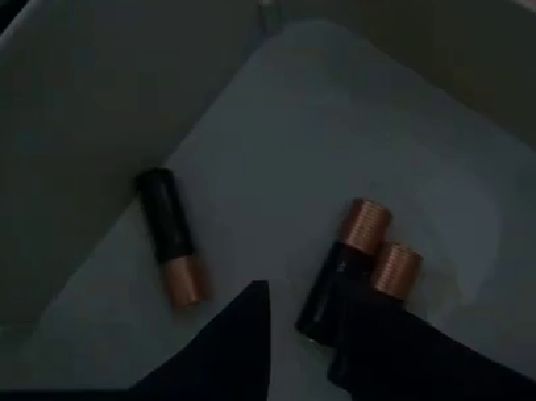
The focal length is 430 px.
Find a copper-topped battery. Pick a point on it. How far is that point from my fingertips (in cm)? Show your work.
Where the fingertips would meet: pixel (305, 299), depth ≈ 11.0 cm
Copper-topped battery: pixel (399, 260), depth ≈ 13.4 cm
Ahead = object depth - fingertip depth = 13.4 - 11.0 = 2.4 cm
Right of the fingertips ≈ 3.2 cm
Down from the fingertips ≈ -0.8 cm
Distance = sqrt(ahead^2 + right^2 + down^2) = sqrt(2.4^2 + 3.2^2 + (-0.8)^2) = 4.1 cm
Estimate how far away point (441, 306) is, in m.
0.142
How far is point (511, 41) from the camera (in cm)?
11.4
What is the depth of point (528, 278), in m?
0.140
